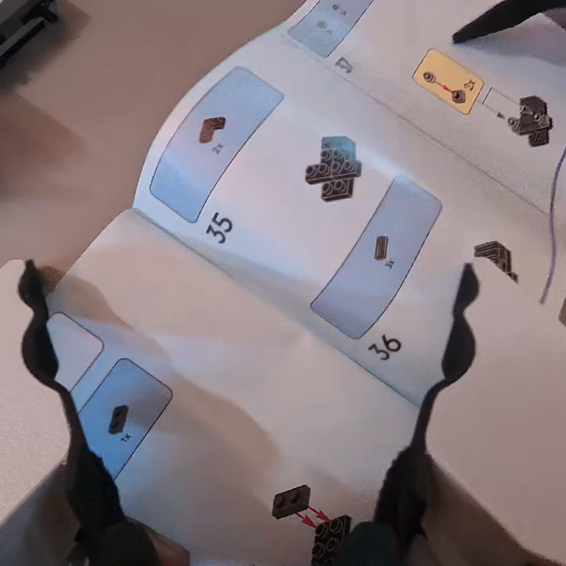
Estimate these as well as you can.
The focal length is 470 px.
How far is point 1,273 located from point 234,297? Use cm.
6.5 cm.
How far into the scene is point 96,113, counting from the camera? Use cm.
15.3 cm.
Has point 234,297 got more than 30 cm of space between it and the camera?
No.
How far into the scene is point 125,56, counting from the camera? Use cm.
16.2 cm.
